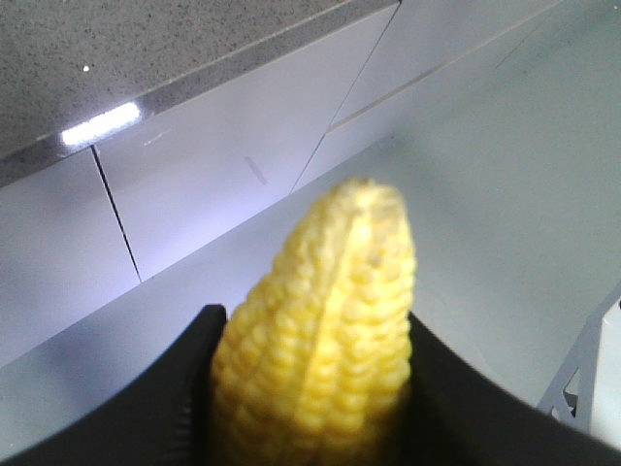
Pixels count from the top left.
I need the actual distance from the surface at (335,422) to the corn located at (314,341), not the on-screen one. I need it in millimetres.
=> About 16 mm.
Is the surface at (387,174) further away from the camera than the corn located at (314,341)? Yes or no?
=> Yes.
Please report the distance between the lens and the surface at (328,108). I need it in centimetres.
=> About 78.6 cm.
